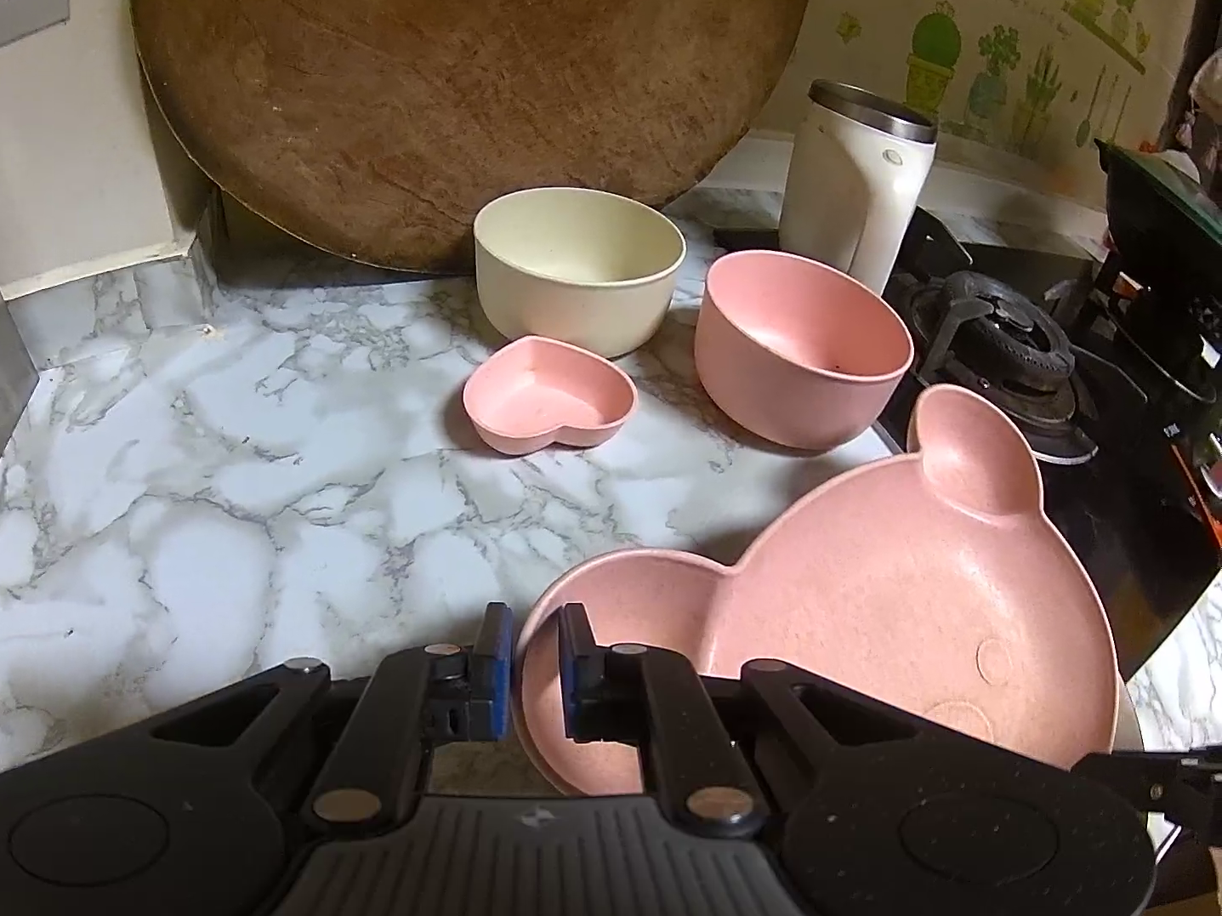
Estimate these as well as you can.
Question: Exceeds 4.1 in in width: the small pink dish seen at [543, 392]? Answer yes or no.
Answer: no

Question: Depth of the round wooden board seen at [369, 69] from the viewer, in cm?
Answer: 26.6 cm

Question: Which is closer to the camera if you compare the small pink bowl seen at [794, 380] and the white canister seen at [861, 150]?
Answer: the small pink bowl

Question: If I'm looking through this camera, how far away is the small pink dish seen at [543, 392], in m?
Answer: 0.312 m

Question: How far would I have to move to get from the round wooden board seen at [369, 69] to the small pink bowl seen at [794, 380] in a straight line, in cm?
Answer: 25.2 cm

